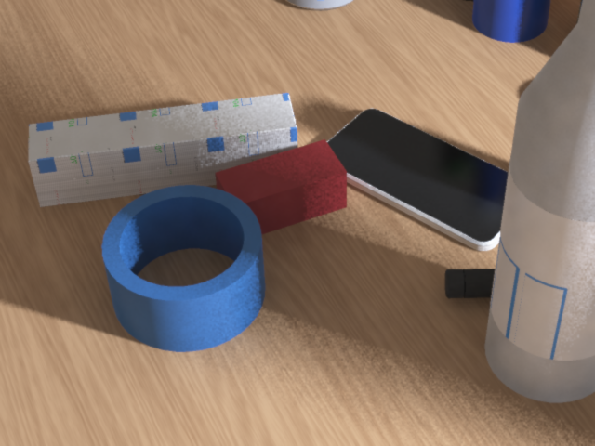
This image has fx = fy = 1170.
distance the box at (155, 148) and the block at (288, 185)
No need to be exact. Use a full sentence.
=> A straight line from the box at (155, 148) to the block at (288, 185) would be 9 cm long.
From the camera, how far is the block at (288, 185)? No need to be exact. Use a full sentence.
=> Relative to the camera, the block at (288, 185) sits at a depth of 77 cm.
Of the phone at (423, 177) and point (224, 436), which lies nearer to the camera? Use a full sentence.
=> Between the phone at (423, 177) and point (224, 436), the one that comes first in depth is point (224, 436).
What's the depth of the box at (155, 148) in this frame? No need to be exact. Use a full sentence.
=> In camera coordinates, the box at (155, 148) has a depth of 79 cm.
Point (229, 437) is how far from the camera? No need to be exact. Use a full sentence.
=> Point (229, 437) has a depth from the camera of 67 cm.
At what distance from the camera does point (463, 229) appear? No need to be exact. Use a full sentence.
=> Relative to the camera, point (463, 229) sits at a depth of 77 cm.
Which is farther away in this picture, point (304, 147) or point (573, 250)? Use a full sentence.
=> Of point (304, 147) and point (573, 250), the one farther from the camera is point (304, 147).
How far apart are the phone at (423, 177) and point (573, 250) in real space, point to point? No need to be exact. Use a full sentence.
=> The real-world distance between the phone at (423, 177) and point (573, 250) is approximately 23 cm.
